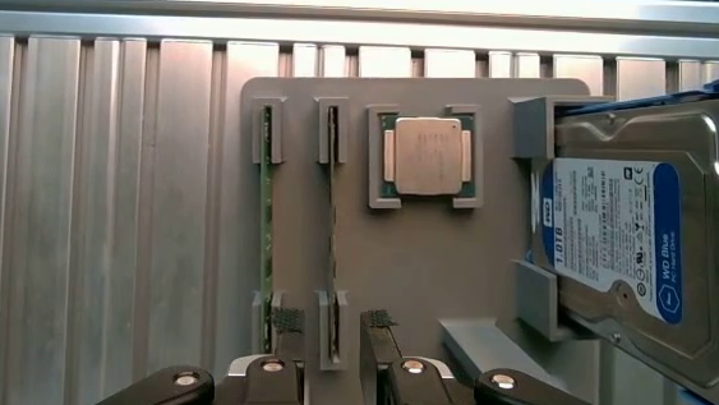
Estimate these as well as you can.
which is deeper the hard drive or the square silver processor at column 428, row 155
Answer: the square silver processor
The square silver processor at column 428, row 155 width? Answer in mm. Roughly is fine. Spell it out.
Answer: thirty-eight millimetres
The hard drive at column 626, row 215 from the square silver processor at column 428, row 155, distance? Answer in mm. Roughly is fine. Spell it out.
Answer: one hundred one millimetres
